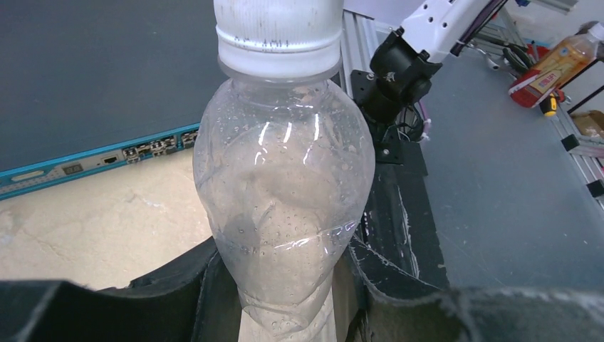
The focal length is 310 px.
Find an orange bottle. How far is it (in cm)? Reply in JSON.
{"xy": [569, 57], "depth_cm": 60.8}
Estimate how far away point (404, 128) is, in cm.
53.0
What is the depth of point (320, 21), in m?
0.066
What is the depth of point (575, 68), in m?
0.618
